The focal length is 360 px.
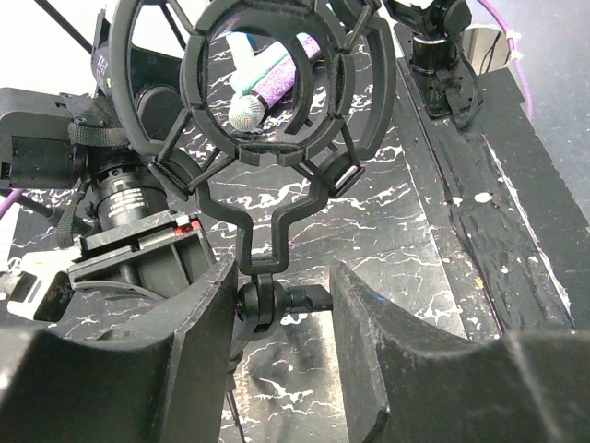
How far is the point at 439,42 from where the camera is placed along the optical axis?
46.7 cm

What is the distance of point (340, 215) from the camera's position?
0.480 meters

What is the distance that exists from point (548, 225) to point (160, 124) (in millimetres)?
410

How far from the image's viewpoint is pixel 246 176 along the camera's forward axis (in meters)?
0.554

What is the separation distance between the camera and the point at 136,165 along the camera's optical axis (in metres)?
0.290

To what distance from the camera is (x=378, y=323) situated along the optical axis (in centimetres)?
8.1

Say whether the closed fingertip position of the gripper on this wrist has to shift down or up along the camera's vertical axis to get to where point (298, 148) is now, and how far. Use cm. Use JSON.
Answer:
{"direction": "up", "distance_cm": 4.6}

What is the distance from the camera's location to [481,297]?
0.398m

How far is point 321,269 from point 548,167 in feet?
0.966

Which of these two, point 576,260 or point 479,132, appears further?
point 479,132

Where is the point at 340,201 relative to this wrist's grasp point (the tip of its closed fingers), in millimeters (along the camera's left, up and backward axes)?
(-72, 49, -338)

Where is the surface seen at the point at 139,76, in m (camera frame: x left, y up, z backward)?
(0.106, 0.105, -0.255)

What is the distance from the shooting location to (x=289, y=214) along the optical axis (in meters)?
0.147

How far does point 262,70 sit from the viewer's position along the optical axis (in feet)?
1.914

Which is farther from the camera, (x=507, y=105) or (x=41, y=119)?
(x=507, y=105)

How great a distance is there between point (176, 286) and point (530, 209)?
0.391m

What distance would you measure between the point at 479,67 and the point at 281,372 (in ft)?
1.616

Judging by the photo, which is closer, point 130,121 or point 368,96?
point 130,121

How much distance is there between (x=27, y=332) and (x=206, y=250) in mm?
241

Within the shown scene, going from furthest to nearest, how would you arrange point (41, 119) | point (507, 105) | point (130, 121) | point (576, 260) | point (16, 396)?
point (507, 105)
point (576, 260)
point (41, 119)
point (130, 121)
point (16, 396)

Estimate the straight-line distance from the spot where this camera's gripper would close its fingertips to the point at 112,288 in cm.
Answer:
17.0

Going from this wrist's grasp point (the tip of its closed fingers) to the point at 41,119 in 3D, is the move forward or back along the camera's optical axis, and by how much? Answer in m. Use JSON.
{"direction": "forward", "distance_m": 0.098}

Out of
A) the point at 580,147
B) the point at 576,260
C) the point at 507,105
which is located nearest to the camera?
the point at 576,260

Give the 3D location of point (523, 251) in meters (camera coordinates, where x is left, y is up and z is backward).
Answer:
(-0.260, -0.030, -0.396)

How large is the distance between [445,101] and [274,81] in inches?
10.03

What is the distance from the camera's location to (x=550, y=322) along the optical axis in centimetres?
36.2

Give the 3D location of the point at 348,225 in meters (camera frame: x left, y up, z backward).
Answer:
(-0.079, -0.002, -0.470)
